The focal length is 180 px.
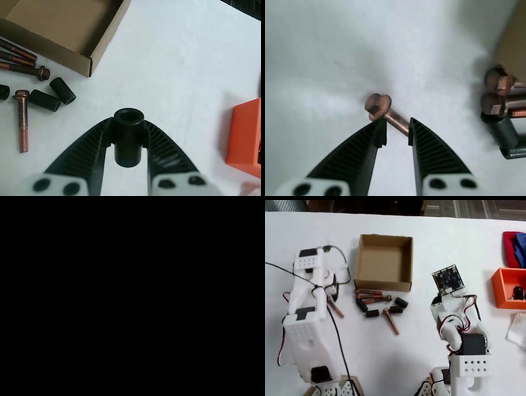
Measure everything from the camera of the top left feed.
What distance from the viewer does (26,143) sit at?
0.22 metres

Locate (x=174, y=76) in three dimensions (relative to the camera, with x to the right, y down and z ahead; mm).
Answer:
(67, -35, 302)

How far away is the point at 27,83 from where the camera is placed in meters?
0.24

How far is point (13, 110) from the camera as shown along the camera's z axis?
0.23 metres

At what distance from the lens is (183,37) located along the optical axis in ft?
1.09

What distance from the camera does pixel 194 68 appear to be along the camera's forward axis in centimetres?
31.6

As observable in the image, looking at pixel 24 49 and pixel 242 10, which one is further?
pixel 242 10

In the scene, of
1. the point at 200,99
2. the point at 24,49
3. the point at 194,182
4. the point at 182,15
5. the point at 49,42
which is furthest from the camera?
the point at 182,15

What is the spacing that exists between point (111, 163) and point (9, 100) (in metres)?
0.15

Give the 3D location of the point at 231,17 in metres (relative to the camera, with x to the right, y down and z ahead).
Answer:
(0.200, -0.164, 0.377)

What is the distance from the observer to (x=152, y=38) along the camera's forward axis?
1.033ft

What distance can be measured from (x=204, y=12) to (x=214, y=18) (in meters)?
0.02

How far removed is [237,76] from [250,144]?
13.4 cm

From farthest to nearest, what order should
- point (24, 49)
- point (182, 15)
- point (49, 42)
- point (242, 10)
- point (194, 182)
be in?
point (242, 10) → point (182, 15) → point (24, 49) → point (49, 42) → point (194, 182)

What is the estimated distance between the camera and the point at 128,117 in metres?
0.13

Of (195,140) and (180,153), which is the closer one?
(180,153)

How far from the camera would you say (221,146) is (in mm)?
282

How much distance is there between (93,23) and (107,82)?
102 mm

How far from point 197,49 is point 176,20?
0.07 m

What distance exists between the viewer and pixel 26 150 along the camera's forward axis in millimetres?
215

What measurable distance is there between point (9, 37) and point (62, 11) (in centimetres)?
8.8

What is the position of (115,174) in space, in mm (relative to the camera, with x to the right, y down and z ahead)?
(-24, 96, 233)
